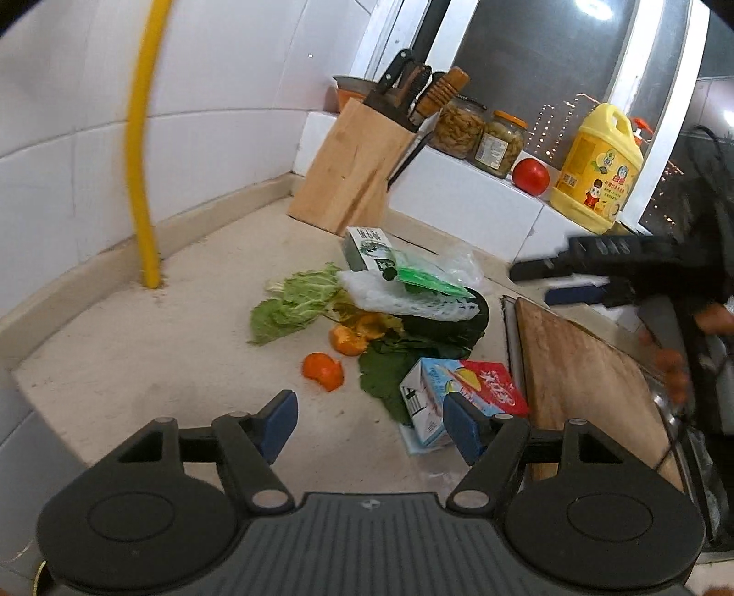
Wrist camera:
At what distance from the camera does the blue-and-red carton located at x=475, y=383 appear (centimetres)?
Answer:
28.3 cm
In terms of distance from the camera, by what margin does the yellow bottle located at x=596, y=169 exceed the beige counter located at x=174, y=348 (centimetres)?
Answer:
17.5 cm
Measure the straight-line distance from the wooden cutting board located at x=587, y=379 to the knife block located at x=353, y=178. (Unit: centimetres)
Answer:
44.1 cm
